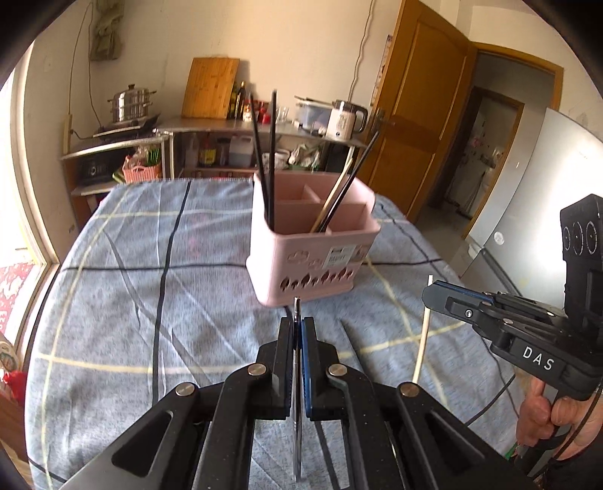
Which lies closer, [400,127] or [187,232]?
[187,232]

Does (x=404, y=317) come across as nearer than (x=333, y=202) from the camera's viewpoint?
No

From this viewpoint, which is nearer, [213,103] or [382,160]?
[213,103]

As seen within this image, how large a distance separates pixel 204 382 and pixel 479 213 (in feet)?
10.14

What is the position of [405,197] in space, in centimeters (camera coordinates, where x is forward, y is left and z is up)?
(167.2, -85.6, 53.4)

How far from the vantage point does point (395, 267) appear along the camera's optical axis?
40.1 cm

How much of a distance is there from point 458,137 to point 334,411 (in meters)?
3.48

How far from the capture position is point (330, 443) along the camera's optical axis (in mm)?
176

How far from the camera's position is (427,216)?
253.5cm

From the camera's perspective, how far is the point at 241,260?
339 mm

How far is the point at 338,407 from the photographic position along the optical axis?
6.5 centimetres

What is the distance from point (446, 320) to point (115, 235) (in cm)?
59.1

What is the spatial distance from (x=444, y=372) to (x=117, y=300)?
0.45 meters

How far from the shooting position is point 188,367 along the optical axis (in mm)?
205

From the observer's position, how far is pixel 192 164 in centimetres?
129.4

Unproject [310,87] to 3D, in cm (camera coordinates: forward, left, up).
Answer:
(124.9, -8.2, 120.8)

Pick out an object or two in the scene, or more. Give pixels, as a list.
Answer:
- thin silver metal chopstick (297, 415)

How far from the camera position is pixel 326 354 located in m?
0.09
